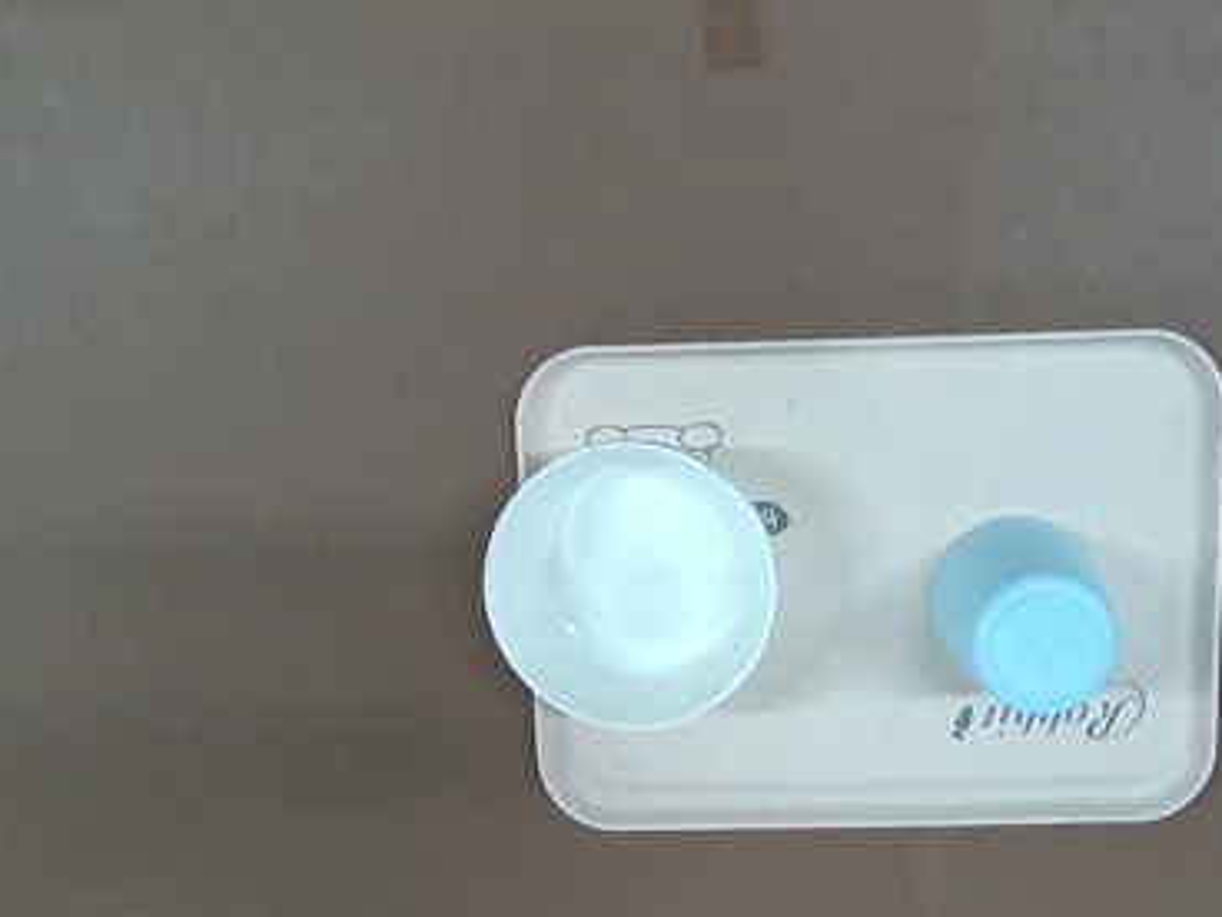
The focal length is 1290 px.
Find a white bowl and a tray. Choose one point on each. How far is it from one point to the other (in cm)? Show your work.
White bowl: at (635, 589), depth ≈ 56.5 cm
Tray: at (1137, 735), depth ≈ 58.2 cm
Difference across the image ≈ 23.5 cm
Depth difference = 58.2 − 56.5 = 1.7 cm
Total distance = √(difference across the image² + depth difference²) = √(23.5² + 1.7²) = 23.6 cm
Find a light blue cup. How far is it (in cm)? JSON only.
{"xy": [1017, 622], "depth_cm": 48.7}
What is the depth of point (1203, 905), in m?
0.60
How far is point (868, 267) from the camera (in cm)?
55.1
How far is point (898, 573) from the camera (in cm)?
57.4
